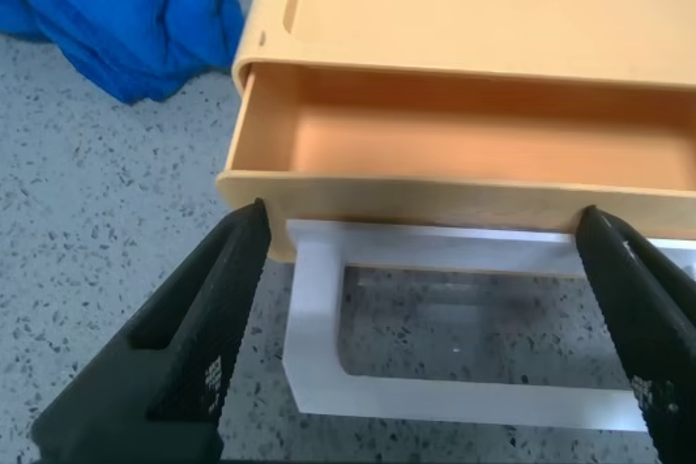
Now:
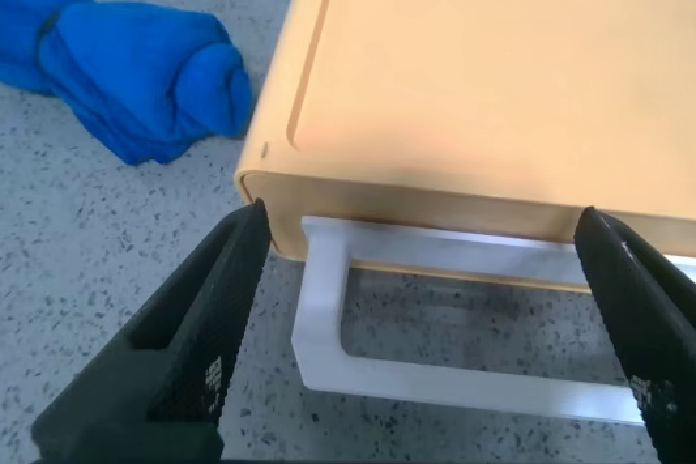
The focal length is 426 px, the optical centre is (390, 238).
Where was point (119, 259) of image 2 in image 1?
[120, 193]
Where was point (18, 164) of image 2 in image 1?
[11, 108]
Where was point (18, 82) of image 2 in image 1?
[4, 24]
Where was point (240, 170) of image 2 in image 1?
[240, 60]
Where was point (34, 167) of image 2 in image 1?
[27, 111]
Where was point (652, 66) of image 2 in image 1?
out of view
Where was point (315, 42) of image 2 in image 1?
out of view
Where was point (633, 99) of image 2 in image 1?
out of view
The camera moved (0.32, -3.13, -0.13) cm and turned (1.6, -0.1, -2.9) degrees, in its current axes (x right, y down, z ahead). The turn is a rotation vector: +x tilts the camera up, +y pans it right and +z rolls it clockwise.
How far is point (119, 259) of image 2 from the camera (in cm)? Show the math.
Same point in image 1: (120, 193)
Lens distortion: small
Corrected for the turn = (120, 193) rotated by (-1.6, 0.1, 2.9) degrees = (124, 192)
Shift in y = 192 − 259 = -67 px
Pixels from centre = 192 − 238 = -46 px
Depth = (focal length × move down − pixels from centre × move ahead) ÷ shift = (426 × (-3.13) − (-46) × (-0.13)) ÷ (-67) = (-1333.38 − 5.98) ÷ (-67) = -1339.36 ÷ (-67) = 20.0 cm
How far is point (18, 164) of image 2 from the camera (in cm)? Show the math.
Same point in image 1: (11, 108)
Lens distortion: small
Corrected for the turn = (11, 108) rotated by (-1.6, 0.1, 2.9) degrees = (22, 102)
Shift in y = 102 − 164 = -62 px
Pixels from centre = 102 − 238 = -136 px
Depth = (focal length × move down − pixels from centre × move ahead) ÷ shift = (426 × (-3.13) − (-136) × (-0.13)) ÷ (-62) = (-1333.38 − 17.68) ÷ (-62) = -1351.06 ÷ (-62) = 21.8 cm
